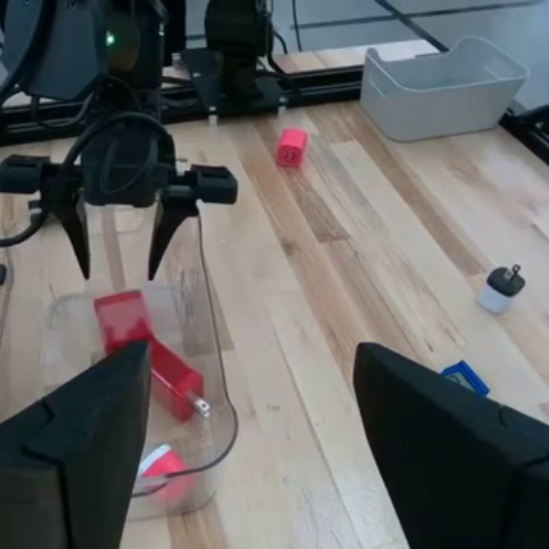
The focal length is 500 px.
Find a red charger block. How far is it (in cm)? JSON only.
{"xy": [290, 153], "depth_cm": 65.5}
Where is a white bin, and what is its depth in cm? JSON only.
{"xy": [432, 96], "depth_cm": 65.3}
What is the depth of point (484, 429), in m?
0.07
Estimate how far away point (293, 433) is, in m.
0.41
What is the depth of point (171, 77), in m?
0.81
